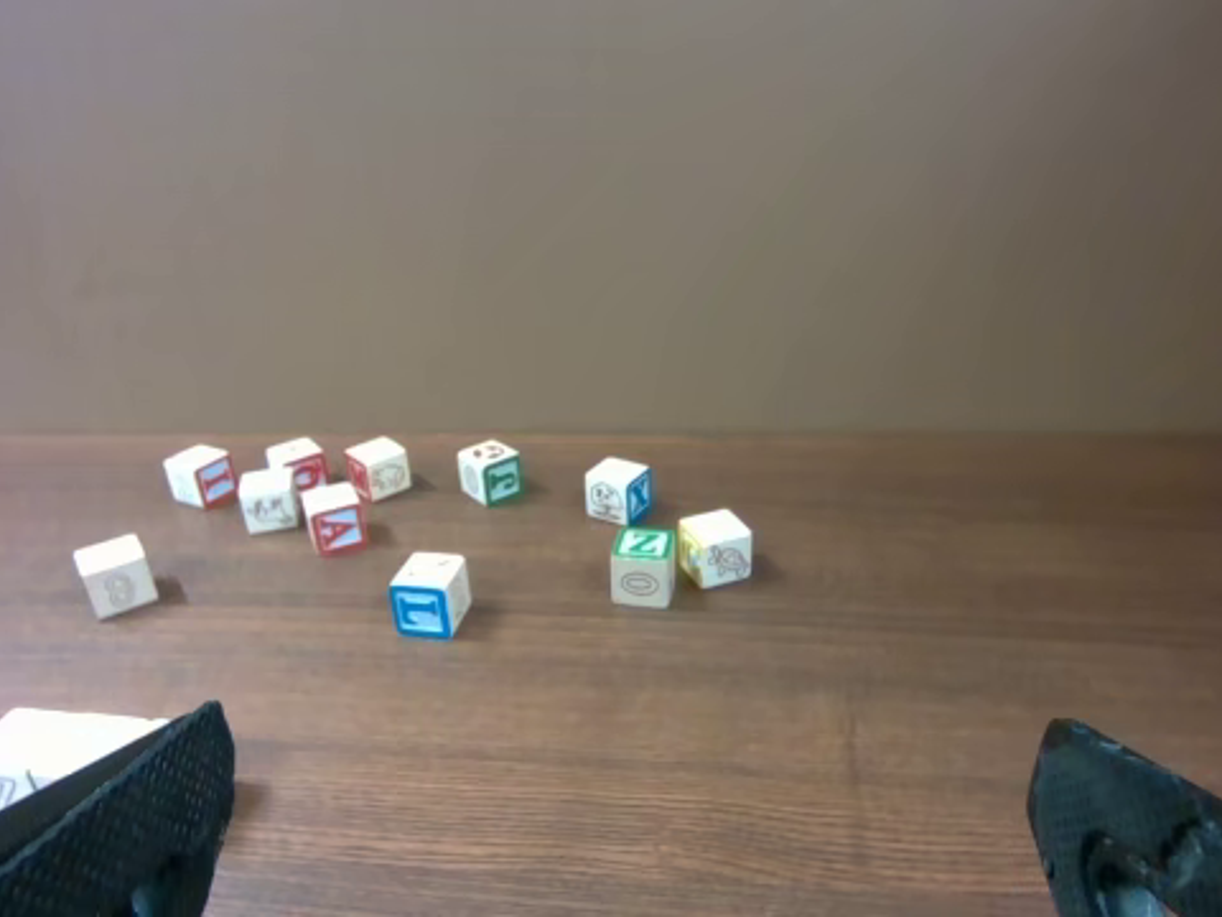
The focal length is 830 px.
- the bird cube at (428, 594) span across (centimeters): 3.9
